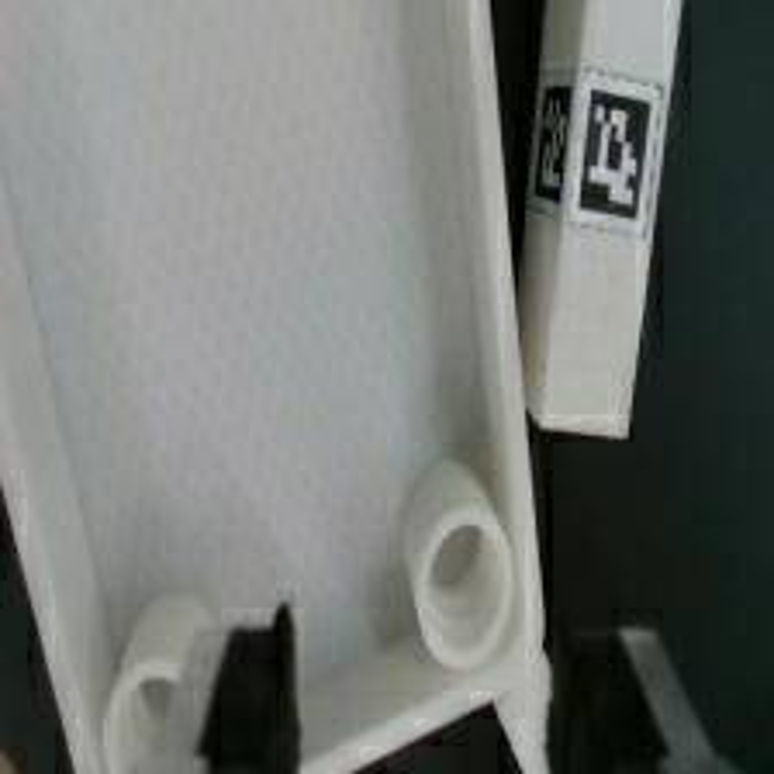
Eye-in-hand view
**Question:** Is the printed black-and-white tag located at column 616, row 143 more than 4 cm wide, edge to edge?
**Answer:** no

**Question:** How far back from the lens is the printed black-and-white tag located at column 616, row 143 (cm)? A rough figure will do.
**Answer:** 17 cm

